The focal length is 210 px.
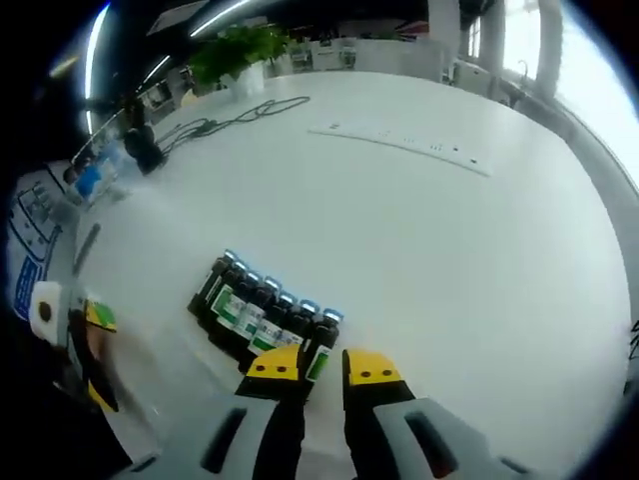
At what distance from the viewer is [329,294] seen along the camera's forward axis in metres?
0.161

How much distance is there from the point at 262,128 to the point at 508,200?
43.6 cm

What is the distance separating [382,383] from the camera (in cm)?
6.9

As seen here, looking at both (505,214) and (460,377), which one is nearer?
(460,377)

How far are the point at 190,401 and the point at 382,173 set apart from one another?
0.309 metres

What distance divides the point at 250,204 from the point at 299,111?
28.8 cm

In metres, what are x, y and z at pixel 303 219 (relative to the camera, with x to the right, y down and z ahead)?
(-0.028, -0.026, 0.207)

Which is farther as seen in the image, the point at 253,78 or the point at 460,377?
the point at 253,78

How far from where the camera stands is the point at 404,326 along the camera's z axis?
139mm

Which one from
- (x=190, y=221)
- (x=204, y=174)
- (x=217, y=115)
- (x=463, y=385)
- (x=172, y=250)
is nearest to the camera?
(x=463, y=385)

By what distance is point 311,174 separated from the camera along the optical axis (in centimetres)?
24.7

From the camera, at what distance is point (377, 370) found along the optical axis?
0.258 feet

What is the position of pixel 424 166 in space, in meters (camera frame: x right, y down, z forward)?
(0.118, -0.099, 0.235)

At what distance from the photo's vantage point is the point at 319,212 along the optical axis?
0.209 meters

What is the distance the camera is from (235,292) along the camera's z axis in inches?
6.09

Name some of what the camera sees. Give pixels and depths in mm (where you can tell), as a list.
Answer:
- end bottle (320, 342): 127 mm
- potted plant (240, 45)
- flat strip (399, 140): 274 mm
- black cable (246, 116)
- white table (429, 250): 170 mm

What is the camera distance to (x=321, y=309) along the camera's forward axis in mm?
155

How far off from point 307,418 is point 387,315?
0.316 feet
